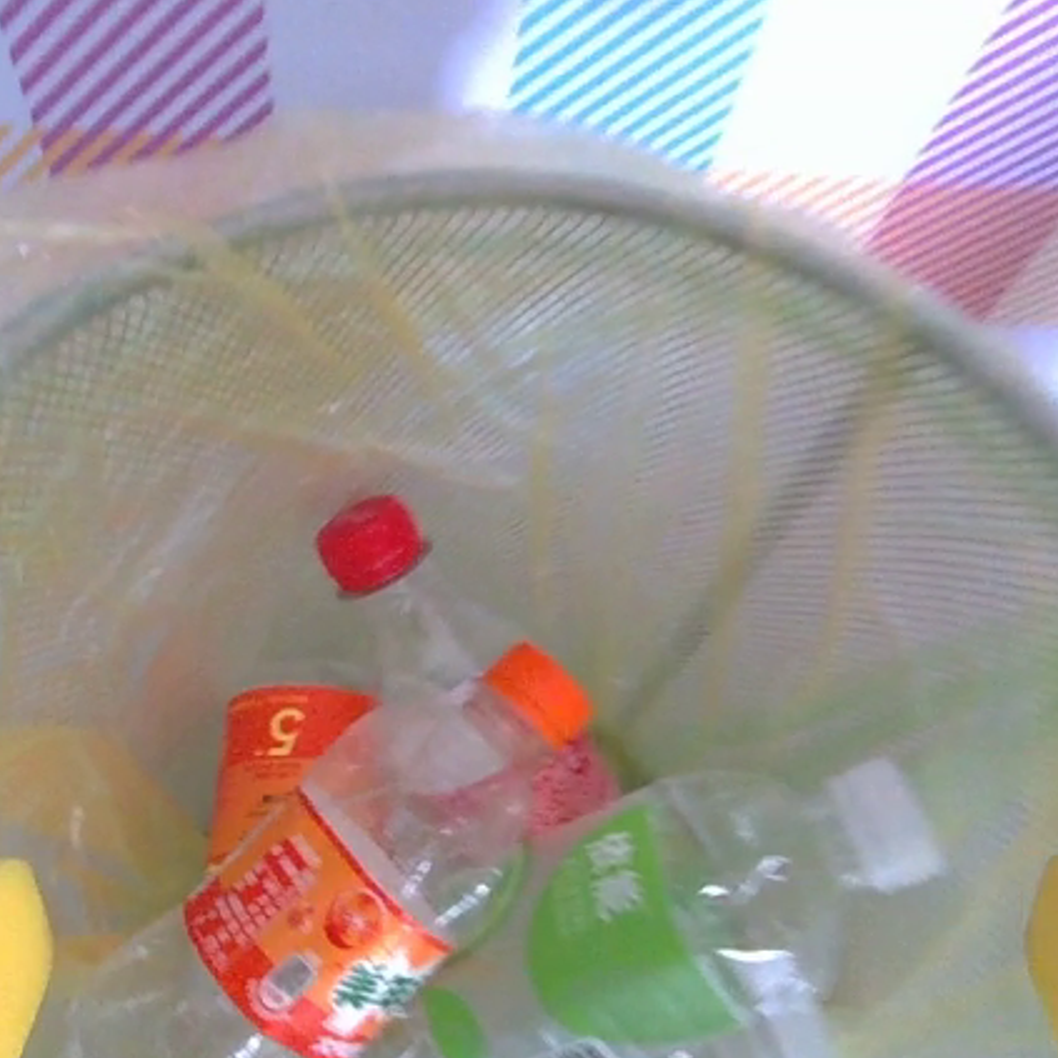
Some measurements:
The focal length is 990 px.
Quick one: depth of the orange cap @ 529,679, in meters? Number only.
0.274
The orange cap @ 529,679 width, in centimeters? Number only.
1.7
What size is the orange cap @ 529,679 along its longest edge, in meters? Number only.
0.030
